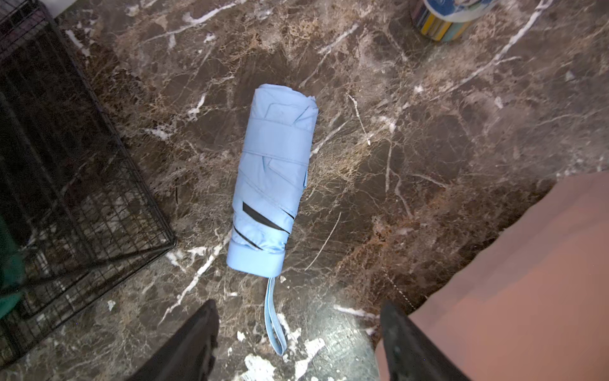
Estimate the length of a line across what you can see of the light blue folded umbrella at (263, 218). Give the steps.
Actual size ≈ 5.4 cm
Endpoints: (233, 214), (293, 222)
Size in the image = sqrt((293 - 233)^2 + (222 - 214)^2) = 61 px
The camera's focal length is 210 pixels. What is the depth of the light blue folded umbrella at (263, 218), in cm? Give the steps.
Distance = focal length * actual size / size in the image = 210 * 5.4 / 61 = 18.6 cm
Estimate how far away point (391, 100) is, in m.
0.214
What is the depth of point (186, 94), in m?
0.228
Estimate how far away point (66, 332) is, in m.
0.235
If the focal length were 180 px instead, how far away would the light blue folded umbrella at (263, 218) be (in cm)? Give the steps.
Distance = focal length * actual size / size in the image = 180 * 5.4 / 61 = 15.9 cm
